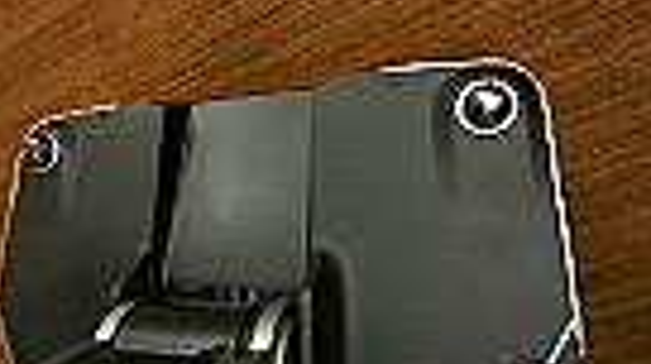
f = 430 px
Operator: How far is the brown wood-look floor at pixel (x=265, y=26) from me, looking through this camera?
Robot: about 743 mm
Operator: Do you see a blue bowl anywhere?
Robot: nope
